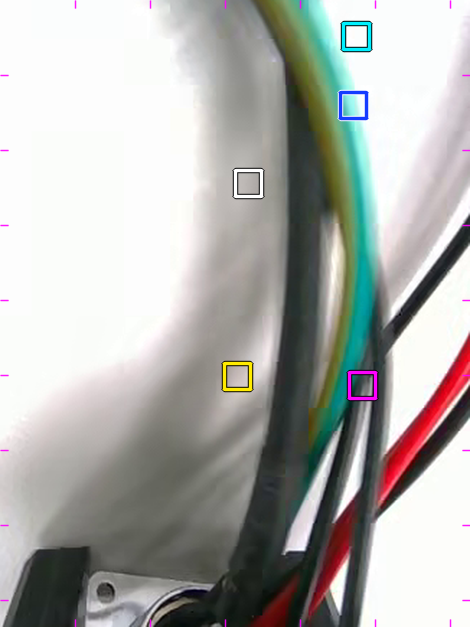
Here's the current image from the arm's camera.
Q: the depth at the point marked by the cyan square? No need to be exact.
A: Approximately 7 centimetres.
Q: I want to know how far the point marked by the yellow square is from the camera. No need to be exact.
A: Approximately 8 centimetres.
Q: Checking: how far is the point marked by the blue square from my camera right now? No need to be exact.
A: Approximately 7 centimetres.
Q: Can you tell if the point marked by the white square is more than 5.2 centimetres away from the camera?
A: Yes.
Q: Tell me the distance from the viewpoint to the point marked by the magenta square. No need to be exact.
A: Approximately 8 centimetres.
